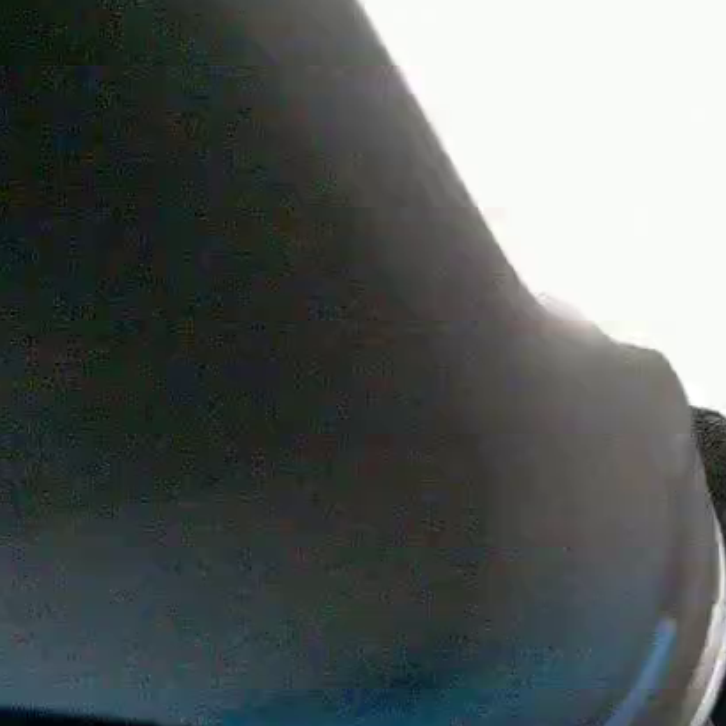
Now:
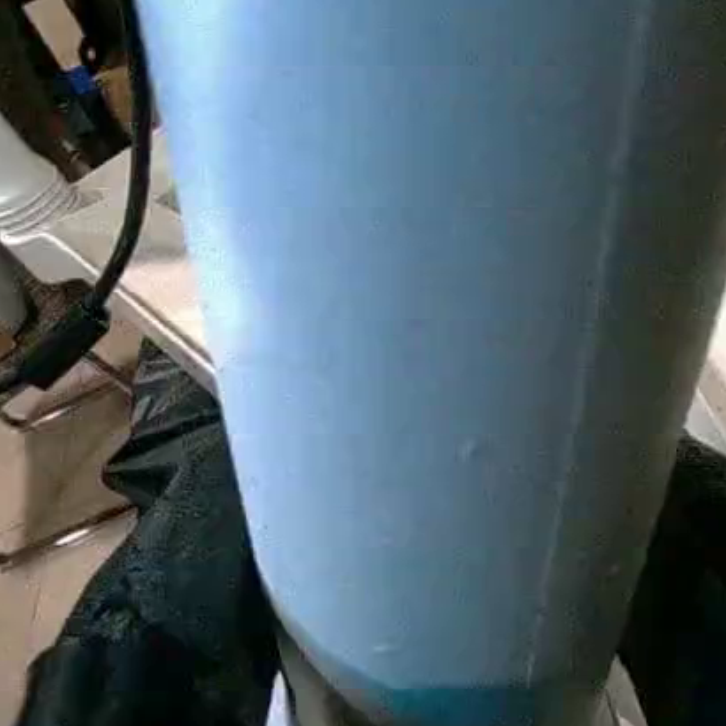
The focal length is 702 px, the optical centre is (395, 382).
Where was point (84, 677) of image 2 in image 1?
on the gripper
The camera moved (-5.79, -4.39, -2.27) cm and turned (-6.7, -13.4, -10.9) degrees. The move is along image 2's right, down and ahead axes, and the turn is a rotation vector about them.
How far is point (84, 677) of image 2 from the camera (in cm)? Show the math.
Match in image 1: it moves with the camera, so can't triangulate
Depth by eye ≈ 6.0 cm
